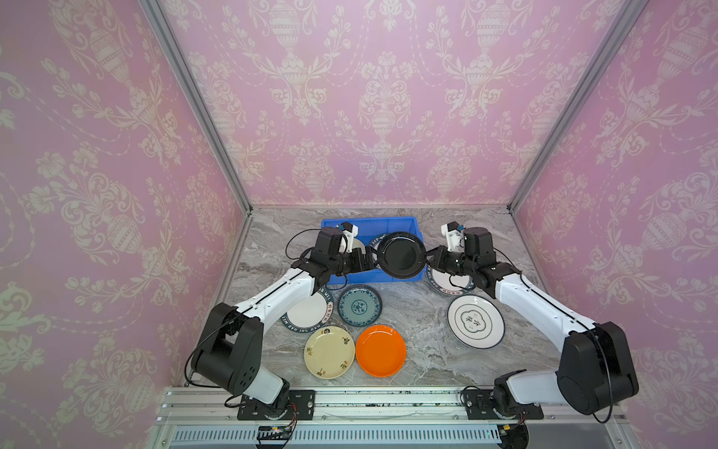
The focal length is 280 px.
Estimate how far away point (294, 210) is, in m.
1.235
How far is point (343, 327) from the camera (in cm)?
89.5
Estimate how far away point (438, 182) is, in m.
1.174
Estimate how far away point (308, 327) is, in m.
0.885
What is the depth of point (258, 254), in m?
1.083
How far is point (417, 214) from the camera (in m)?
1.214
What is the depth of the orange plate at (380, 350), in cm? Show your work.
True size: about 14.8 cm
Opposite edges: (362, 332), (399, 369)
Size in pixels = sqrt((399 - 362)^2 + (369 - 332)^2) = 52 px
Depth = focal length * true size / size in pixels = 280 * 14.8 / 52 = 79.7 cm
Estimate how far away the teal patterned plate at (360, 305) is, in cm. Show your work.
True size: about 14.2 cm
Opposite edges: (350, 324), (369, 286)
Size in pixels = sqrt((369 - 350)^2 + (324 - 286)^2) = 42 px
Depth = focal length * true size / size in pixels = 280 * 14.2 / 42 = 94.7 cm
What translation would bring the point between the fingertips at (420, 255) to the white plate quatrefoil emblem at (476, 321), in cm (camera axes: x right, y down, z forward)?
19.2, 21.6, 4.6
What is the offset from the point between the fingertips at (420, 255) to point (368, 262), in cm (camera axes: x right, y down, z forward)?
-16.1, 1.1, -9.1
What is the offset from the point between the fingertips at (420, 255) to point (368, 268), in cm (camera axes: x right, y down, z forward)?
-16.1, 2.9, -9.1
